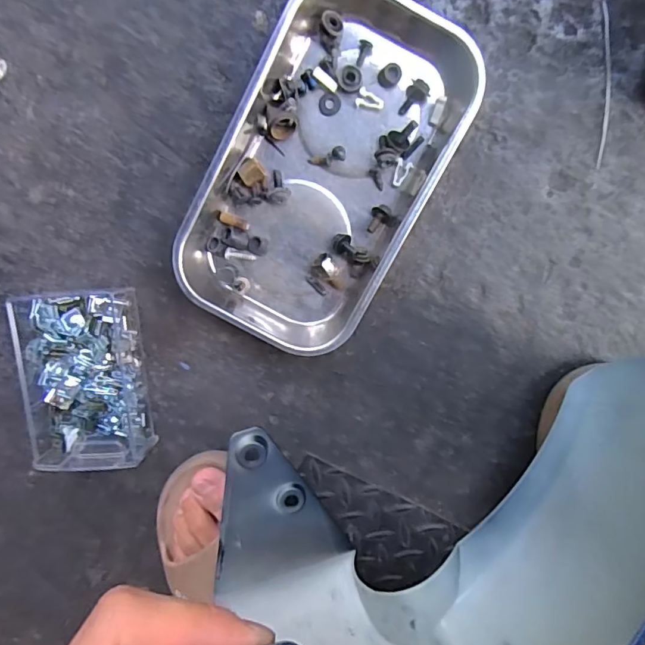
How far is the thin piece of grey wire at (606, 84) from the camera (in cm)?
34.4
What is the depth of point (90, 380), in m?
0.368
